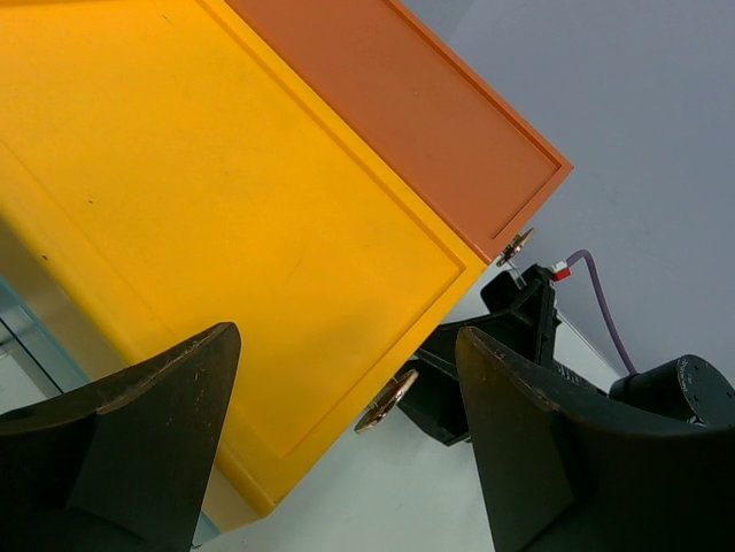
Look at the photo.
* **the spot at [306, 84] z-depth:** 25.5 centimeters.
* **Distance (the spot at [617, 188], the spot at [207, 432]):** 60.2 centimeters.
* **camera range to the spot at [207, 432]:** 12.3 centimeters.
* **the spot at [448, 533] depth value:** 40.2 centimeters.
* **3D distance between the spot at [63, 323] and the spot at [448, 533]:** 36.7 centimeters.
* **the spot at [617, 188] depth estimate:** 57.0 centimeters.
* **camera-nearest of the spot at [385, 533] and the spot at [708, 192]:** The spot at [385, 533].
